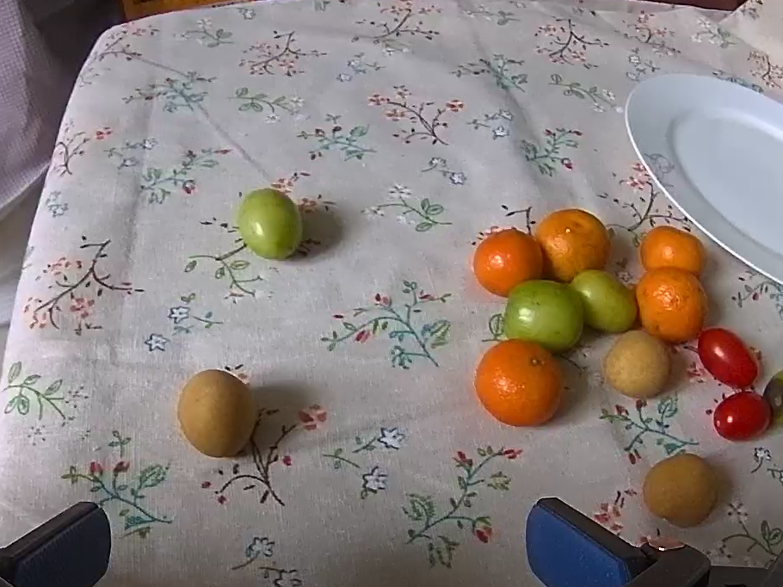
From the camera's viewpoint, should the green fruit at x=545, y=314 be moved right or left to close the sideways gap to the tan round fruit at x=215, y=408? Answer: left
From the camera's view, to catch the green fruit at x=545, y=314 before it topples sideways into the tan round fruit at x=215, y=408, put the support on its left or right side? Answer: left
